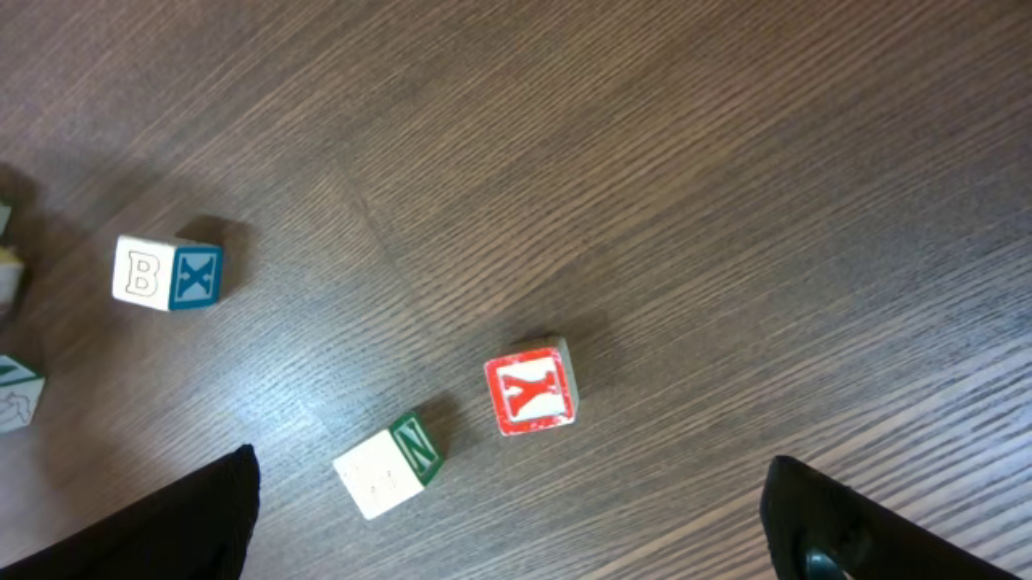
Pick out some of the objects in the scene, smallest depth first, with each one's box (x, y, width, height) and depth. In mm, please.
- red letter block: [485, 337, 94, 98], 199 mm
- white toy block: [334, 411, 109, 109], 212 mm
- white toy block: [113, 235, 110, 76], 230 mm
- blue letter block: [169, 246, 54, 65], 241 mm

